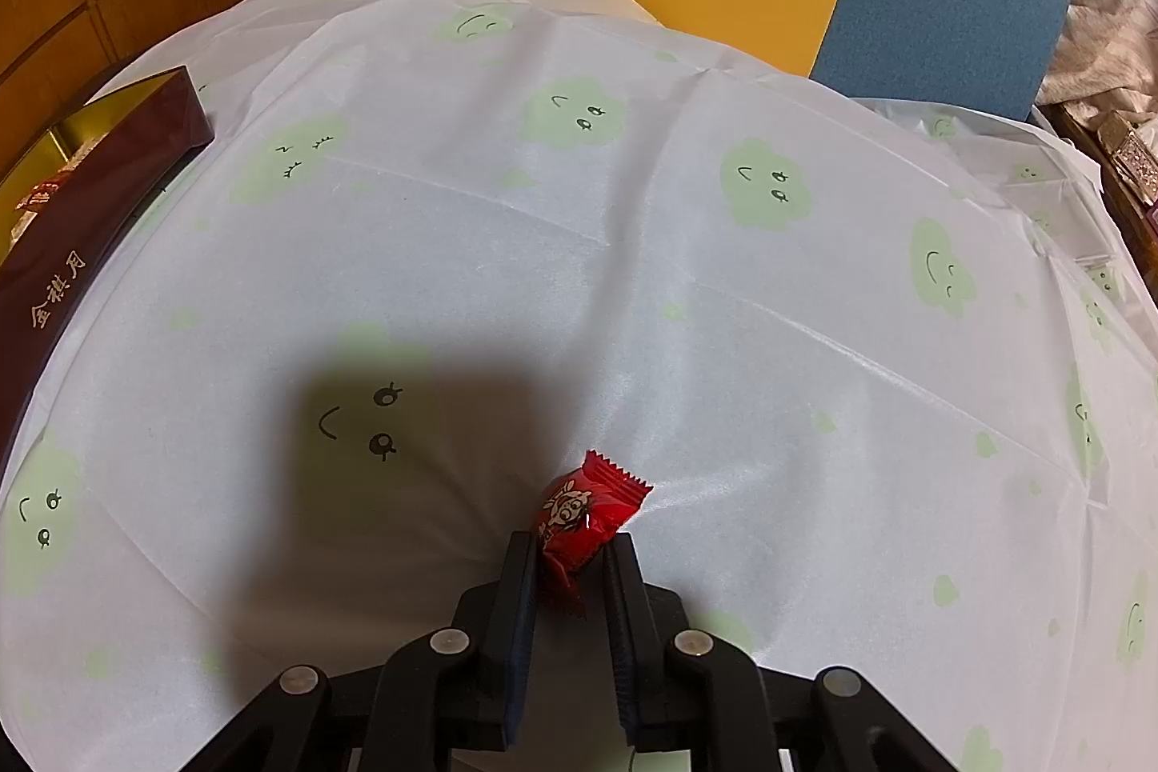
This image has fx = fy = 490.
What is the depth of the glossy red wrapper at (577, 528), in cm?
11.9
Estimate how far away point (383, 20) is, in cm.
22.6
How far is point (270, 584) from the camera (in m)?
0.111
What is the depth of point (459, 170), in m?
0.177
